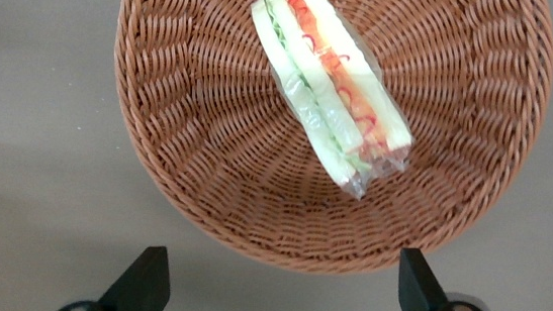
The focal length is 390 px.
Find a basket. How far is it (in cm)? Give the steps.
Position in the image: (193, 2)
Edge pixels: (116, 77), (551, 77)
Size in pixels = 551 - 116 = 435 px
Real size: about 28.9 cm
Distance = focal length * real size / size in pixels = 390 * 28.9 / 435 = 25.9 cm
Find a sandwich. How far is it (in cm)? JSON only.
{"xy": [329, 88], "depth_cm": 21.7}
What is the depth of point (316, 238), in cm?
31.6
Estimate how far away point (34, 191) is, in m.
0.356
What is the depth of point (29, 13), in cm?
31.2
